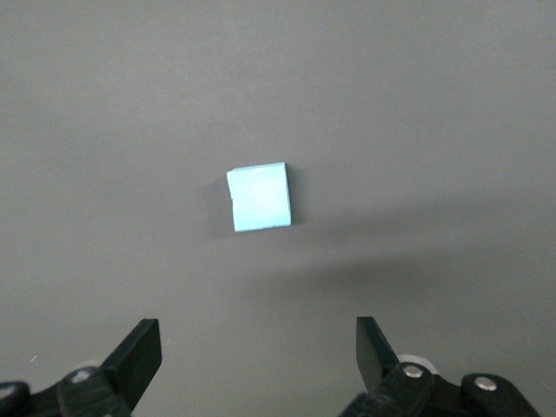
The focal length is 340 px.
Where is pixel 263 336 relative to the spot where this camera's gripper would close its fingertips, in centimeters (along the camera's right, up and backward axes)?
(-1.2, -9.9, -27.1)

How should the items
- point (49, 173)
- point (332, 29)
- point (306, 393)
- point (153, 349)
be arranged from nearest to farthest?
1. point (153, 349)
2. point (332, 29)
3. point (49, 173)
4. point (306, 393)

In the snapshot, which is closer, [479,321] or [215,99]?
[215,99]

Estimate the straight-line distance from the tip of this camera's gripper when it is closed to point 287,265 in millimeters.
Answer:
251

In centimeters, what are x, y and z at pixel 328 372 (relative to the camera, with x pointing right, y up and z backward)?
(6.4, -21.2, -44.3)

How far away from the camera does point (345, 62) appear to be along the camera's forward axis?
365 mm

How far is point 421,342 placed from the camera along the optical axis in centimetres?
43.1

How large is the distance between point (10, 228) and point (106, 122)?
0.184 metres

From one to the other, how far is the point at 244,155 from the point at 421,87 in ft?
0.691

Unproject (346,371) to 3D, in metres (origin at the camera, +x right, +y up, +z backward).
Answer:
(0.086, -0.210, -0.442)

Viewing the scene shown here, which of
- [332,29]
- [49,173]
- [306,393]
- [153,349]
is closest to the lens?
[153,349]

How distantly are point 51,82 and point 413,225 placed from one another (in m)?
0.447

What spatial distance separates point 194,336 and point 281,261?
0.155 meters

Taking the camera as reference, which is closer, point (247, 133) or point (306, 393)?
point (247, 133)

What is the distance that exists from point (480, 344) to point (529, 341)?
0.200 feet

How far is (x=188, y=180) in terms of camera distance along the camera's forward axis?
15.59 inches

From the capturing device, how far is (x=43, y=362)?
45.1 cm

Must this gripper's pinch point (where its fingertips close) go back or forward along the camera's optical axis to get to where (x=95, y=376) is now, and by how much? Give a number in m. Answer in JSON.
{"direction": "back", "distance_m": 0.059}

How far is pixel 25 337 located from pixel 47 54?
358mm

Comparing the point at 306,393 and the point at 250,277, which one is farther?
the point at 306,393

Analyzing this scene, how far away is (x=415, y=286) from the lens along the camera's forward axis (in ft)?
1.363

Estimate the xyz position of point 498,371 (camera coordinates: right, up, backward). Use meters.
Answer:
(0.285, -0.208, -0.437)

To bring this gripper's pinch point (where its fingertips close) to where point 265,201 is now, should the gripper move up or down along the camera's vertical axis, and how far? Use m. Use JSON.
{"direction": "up", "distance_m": 0.073}

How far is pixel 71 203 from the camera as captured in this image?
405 millimetres

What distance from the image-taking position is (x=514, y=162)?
0.382m

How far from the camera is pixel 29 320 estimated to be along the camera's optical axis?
0.438m

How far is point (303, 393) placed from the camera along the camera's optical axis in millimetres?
451
